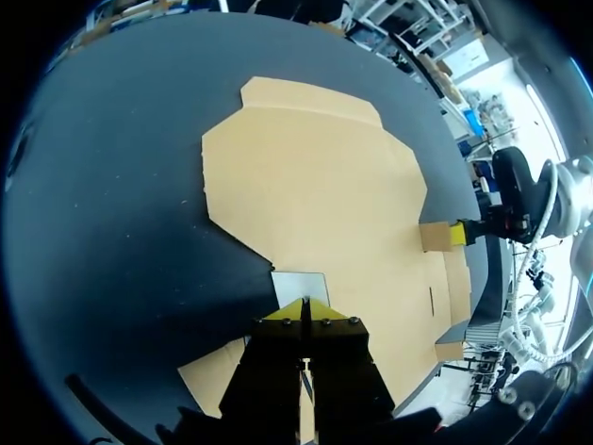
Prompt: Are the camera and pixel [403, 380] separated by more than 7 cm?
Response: Yes

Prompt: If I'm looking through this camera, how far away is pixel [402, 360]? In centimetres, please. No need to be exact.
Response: 17 cm

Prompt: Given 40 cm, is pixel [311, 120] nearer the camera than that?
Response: Yes

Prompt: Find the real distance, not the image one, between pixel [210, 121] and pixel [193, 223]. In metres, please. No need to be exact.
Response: 0.09 m

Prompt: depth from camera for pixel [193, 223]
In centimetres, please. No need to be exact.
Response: 12 cm

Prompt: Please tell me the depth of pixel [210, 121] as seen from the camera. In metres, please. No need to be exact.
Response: 0.14 m

